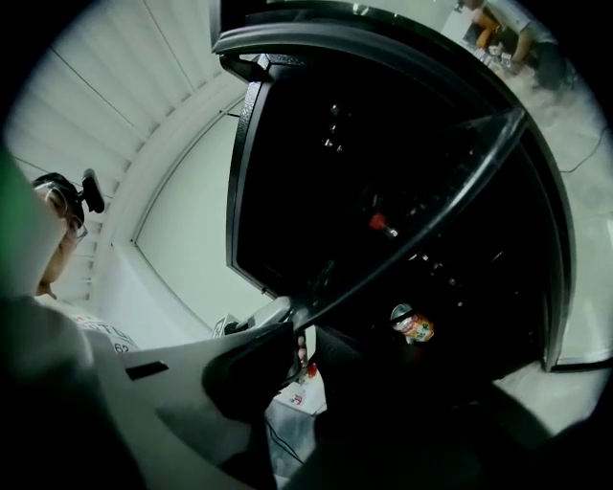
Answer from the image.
Query: Tell me by how much the point at [194, 285] is farther from the camera than the point at [270, 293]. Roughly is fine.
Result: 25 inches
Query: Depth-wise, which is further back, the point at [237, 177] or the point at [218, 313]?
Result: The point at [218, 313]
Query: Depth estimate for the point at [222, 159], please. Roughly is fine.
Result: 41 inches
Query: Tell me the distance from the camera to the point at [176, 269]. Roughly is fine.
Result: 37 inches
Query: Estimate depth: the point at [201, 263]. Roughly is fine.
Result: 37 inches
